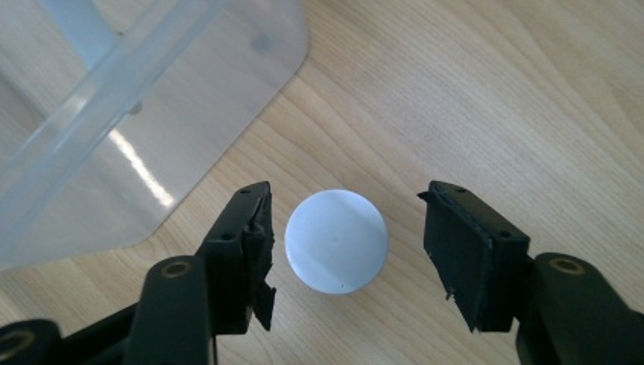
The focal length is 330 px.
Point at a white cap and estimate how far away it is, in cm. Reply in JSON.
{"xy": [337, 241], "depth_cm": 12.5}
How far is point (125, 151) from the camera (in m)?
0.123
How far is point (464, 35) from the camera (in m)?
0.186
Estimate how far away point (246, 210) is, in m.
0.085
